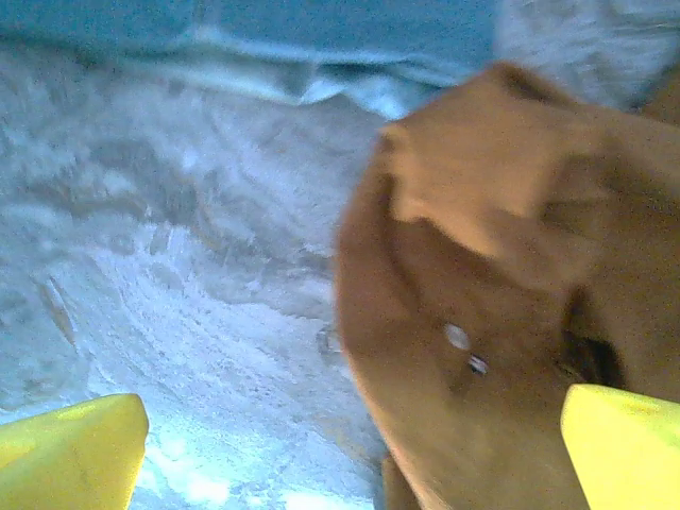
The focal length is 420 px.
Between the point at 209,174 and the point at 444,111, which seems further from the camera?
the point at 209,174

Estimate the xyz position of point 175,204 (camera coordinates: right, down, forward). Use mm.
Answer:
(-122, -37, 299)

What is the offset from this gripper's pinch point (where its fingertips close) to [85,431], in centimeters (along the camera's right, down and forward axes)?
(-4.8, -0.3, -1.9)

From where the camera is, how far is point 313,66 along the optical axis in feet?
0.942

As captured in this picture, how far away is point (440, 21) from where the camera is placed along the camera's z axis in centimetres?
28.3

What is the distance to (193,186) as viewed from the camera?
0.986ft

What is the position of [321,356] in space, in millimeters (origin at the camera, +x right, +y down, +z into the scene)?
(-17, 72, 300)

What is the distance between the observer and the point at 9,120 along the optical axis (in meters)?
0.293

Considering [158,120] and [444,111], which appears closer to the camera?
[444,111]

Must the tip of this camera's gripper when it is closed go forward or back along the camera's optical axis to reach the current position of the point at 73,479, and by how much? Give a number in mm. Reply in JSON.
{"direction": "back", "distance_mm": 22}

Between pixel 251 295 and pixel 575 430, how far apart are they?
0.240m

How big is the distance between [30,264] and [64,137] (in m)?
0.093

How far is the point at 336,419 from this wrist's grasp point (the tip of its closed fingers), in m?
0.221

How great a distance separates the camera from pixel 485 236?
187 millimetres

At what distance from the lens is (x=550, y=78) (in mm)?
326

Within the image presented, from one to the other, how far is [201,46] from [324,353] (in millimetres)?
229

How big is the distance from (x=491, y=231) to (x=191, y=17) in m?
0.227

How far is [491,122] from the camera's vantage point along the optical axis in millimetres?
182

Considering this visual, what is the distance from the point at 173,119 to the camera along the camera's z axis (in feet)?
0.992

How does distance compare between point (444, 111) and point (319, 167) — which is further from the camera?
point (319, 167)

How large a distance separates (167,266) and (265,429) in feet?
0.444

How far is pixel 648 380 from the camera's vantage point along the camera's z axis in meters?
0.246

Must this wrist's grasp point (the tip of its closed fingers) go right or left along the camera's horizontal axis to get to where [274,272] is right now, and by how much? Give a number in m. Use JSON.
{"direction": "left", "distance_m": 0.052}

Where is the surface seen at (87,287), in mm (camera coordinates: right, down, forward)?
(-181, 22, 291)

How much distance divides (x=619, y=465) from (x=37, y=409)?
13.41 inches
